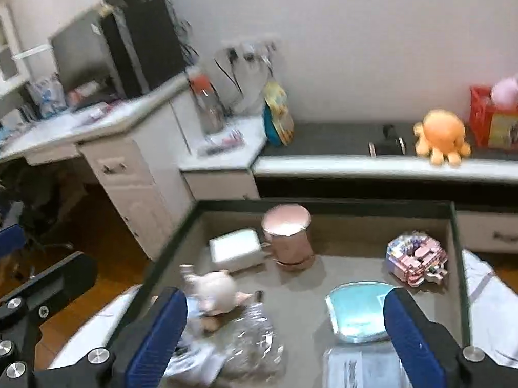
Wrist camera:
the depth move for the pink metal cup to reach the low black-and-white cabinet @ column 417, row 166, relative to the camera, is farther
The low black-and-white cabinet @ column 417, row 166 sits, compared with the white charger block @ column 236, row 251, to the right in the photo.
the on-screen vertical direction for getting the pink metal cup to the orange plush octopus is up
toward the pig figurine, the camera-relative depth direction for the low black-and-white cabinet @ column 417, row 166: closer
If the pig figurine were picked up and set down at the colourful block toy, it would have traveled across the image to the right.
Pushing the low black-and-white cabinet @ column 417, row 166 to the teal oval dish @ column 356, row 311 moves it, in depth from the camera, closer
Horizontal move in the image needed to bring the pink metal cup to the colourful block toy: right.
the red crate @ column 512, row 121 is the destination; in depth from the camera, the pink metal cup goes farther
